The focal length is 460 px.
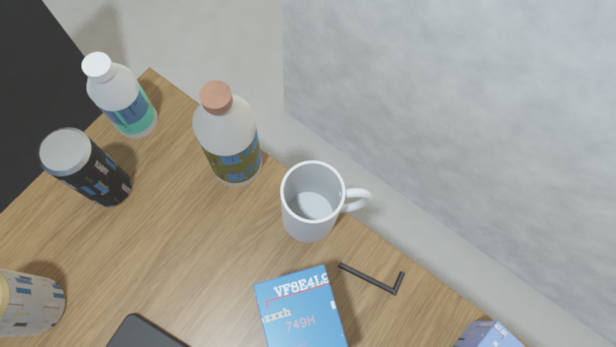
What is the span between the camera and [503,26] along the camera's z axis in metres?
0.60

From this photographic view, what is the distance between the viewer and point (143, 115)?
1.884ft

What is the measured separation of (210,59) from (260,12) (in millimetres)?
230

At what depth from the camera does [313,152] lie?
4.311 feet

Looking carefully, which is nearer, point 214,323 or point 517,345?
point 517,345

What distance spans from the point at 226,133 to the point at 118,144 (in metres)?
0.23

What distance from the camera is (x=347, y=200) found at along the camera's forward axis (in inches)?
50.10

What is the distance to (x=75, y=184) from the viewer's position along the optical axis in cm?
48.7

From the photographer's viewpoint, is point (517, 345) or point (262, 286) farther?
point (517, 345)

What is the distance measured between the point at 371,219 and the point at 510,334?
0.78 meters

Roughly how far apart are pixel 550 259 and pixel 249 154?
82.8 centimetres

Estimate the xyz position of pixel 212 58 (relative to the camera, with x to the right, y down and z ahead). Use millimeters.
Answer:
(-290, -349, 1398)

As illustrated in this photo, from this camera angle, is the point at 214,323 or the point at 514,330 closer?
the point at 214,323

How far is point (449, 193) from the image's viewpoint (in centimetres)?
108.7

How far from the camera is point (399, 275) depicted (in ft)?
1.85

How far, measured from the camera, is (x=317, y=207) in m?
0.59

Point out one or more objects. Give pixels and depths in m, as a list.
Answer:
- can (84, 166): 0.465 m
- bottle (119, 96): 0.517 m
- mug (315, 200): 0.591 m
- hex key (373, 281): 0.560 m

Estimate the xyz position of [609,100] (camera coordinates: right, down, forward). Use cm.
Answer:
(38.8, -9.4, 59.0)
